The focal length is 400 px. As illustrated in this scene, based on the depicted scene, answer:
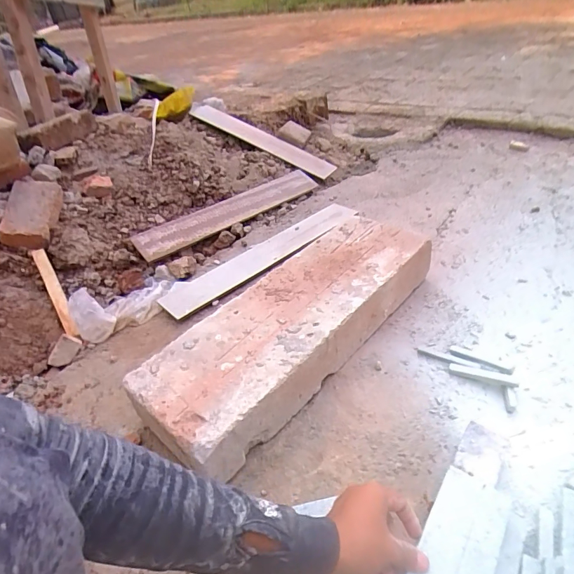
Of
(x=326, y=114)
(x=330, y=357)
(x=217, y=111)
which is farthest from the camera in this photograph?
(x=326, y=114)

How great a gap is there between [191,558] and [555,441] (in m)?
0.496

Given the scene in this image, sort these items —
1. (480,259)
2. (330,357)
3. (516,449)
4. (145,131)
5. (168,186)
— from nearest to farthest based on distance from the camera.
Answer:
(516,449) < (330,357) < (480,259) < (168,186) < (145,131)

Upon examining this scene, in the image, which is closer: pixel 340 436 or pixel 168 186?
pixel 340 436

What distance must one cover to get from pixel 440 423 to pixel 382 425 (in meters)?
0.085

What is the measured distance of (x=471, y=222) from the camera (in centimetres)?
105.3

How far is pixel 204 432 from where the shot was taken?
50.0 centimetres

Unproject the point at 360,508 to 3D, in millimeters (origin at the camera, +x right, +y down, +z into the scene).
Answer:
(71, 213, 382)

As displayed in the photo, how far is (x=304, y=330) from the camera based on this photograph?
0.624 metres

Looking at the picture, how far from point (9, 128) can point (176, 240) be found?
0.435m

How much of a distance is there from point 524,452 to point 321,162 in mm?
1147

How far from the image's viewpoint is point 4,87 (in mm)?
1103

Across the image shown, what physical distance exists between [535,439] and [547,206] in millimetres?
770

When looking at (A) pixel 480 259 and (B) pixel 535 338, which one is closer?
(B) pixel 535 338

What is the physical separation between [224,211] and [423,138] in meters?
0.914

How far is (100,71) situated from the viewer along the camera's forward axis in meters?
1.626

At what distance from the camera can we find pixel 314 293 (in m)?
0.695

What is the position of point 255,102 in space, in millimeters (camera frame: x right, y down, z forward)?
(-141, -819, 1755)

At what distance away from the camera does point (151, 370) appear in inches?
23.47

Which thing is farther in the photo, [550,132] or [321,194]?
[550,132]

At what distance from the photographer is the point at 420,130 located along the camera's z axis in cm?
161.2

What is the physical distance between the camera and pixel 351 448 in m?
0.566

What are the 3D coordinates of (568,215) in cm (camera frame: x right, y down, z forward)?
(73.0, -18.6, 102.7)
